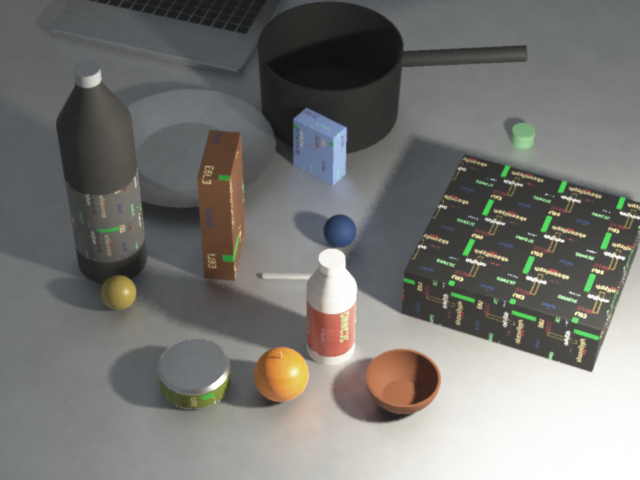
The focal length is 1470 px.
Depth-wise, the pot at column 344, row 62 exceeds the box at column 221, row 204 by 0.39 meters.
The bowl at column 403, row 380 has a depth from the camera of 1.74 meters.
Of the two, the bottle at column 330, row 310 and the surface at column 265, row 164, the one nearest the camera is the bottle at column 330, row 310.
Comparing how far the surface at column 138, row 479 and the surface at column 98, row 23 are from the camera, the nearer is the surface at column 138, row 479.
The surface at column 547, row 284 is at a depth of 1.75 meters.
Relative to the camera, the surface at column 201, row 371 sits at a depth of 1.71 meters.
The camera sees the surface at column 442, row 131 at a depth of 2.06 meters.
